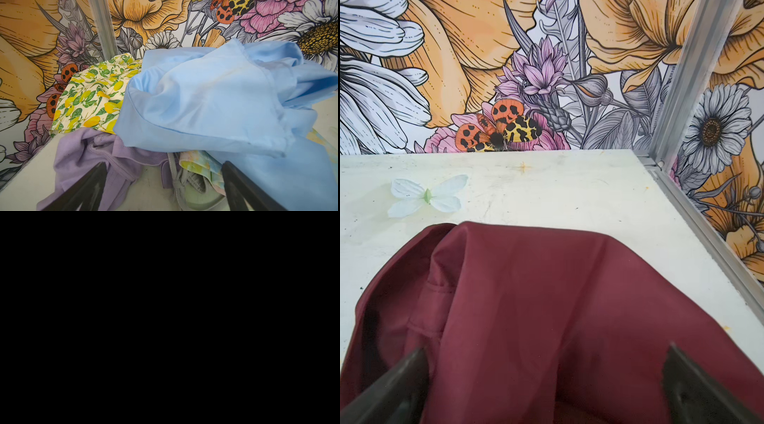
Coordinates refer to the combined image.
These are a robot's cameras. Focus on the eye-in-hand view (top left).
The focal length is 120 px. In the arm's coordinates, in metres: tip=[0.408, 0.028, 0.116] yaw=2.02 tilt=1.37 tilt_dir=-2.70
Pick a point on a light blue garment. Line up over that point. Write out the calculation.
Light blue garment: at (210, 100)
Where the gripper would land: (162, 207)
Offset right in the image ≈ 0.043 m
Offset up in the image ≈ 0.044 m
Image right, in the arm's axes = (cos(yaw), sin(yaw)) = (cos(2.02), sin(2.02)) = (-0.434, 0.901)
Image up, in the arm's axes = (-sin(yaw), cos(yaw)) = (-0.901, -0.434)
Move = offset right × image right + offset up × image up = 0.043 × (-0.434, 0.901) + 0.044 × (-0.901, -0.434) = (-0.058, 0.020) m
Goal = tip + move = (0.408, 0.028) + (-0.058, 0.020) = (0.350, 0.048) m
Distance to move = √((-0.058)² + 0.020²) = 0.061 m
Already lined up (within 0.02 m)? 0.061 ≥ 0.02, so no
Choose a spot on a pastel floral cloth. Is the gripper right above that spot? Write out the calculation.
Pastel floral cloth: at (199, 164)
Where the gripper would land: (162, 207)
Offset right in the image ≈ 0.042 m
Offset up in the image ≈ 0.022 m
Image right, in the arm's axes = (cos(yaw), sin(yaw)) = (cos(2.02), sin(2.02)) = (-0.434, 0.901)
Image up, in the arm's axes = (-sin(yaw), cos(yaw)) = (-0.901, -0.434)
Move = offset right × image right + offset up × image up = 0.042 × (-0.434, 0.901) + 0.022 × (-0.901, -0.434) = (-0.038, 0.028) m
Goal = tip + move = (0.408, 0.028) + (-0.038, 0.028) = (0.370, 0.056) m
Distance to move = √((-0.038)² + 0.028²) = 0.047 m
Lined up (within 0.02 m)? 0.047 ≥ 0.02, so no
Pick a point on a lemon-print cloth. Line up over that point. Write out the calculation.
Lemon-print cloth: at (92, 100)
Where the gripper would land: (162, 207)
Offset right in the image ≈ -0.120 m
Offset up in the image ≈ 0.117 m
Image right, in the arm's axes = (cos(yaw), sin(yaw)) = (cos(2.02), sin(2.02)) = (-0.434, 0.901)
Image up, in the arm's axes = (-sin(yaw), cos(yaw)) = (-0.901, -0.434)
Move = offset right × image right + offset up × image up = -0.120 × (-0.434, 0.901) + 0.117 × (-0.901, -0.434) = (-0.053, -0.159) m
Goal = tip + move = (0.408, 0.028) + (-0.053, -0.159) = (0.355, -0.131) m
Distance to move = √((-0.053)² + (-0.159)²) = 0.168 m
Already lined up (within 0.02 m)? 0.168 ≥ 0.02, so no
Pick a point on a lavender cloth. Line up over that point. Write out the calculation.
Lavender cloth: at (87, 155)
Where the gripper would land: (162, 207)
Offset right in the image ≈ -0.104 m
Offset up in the image ≈ 0.045 m
Image right, in the arm's axes = (cos(yaw), sin(yaw)) = (cos(2.02), sin(2.02)) = (-0.434, 0.901)
Image up, in the arm's axes = (-sin(yaw), cos(yaw)) = (-0.901, -0.434)
Move = offset right × image right + offset up × image up = -0.104 × (-0.434, 0.901) + 0.045 × (-0.901, -0.434) = (0.005, -0.113) m
Goal = tip + move = (0.408, 0.028) + (0.005, -0.113) = (0.413, -0.085) m
Distance to move = √(0.005² + (-0.113)²) = 0.113 m
Already lined up (within 0.02 m)? 0.113 ≥ 0.02, so no
